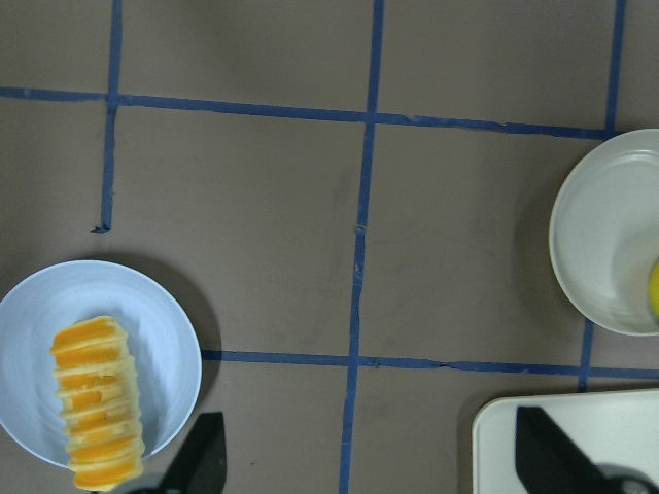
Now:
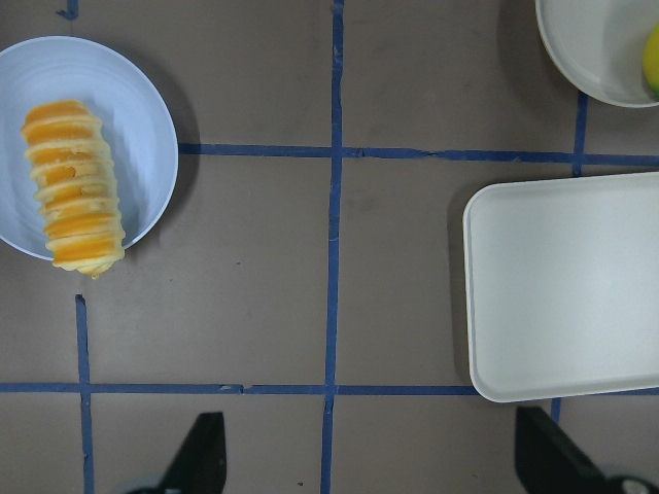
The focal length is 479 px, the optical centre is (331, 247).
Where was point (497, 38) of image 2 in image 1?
[510, 260]
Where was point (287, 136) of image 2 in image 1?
[306, 345]
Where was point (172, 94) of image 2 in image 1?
[197, 304]
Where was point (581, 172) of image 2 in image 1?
[586, 385]
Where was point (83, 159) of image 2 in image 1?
[110, 382]
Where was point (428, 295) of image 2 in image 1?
out of view
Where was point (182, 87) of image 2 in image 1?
[207, 298]
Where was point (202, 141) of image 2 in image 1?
[223, 348]
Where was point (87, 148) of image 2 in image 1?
[113, 371]
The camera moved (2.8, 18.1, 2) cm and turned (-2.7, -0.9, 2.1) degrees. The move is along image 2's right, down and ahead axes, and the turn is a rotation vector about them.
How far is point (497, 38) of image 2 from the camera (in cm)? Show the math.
In image 1: (510, 260)
Lens distortion: small
Without the rotation = (510, 260) rotated by (2.7, 0.9, -2.1) degrees = (519, 231)
Shift in y = 231 - 38 = 193 px
Pixels from centre = 231 - 247 = -16 px
Depth = (focal length * move down - pixels from centre * move ahead) / shift = (479 * 18.1 - (-16) * 2) / 193 = (8669.9 - (-32)) / 193 = 8701.9 / 193 = 45.1 cm
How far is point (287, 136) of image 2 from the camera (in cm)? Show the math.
In image 1: (306, 345)
Lens distortion: small
Without the rotation = (306, 345) rotated by (2.7, 0.9, -2.1) degrees = (317, 322)
Shift in y = 322 - 136 = 186 px
Pixels from centre = 322 - 247 = 75 px
Depth = (focal length * move down - pixels from centre * move ahead) / shift = (479 * 18.1 - 75 * 2) / 186 = (8669.9 - 150) / 186 = 8519.9 / 186 = 45.8 cm
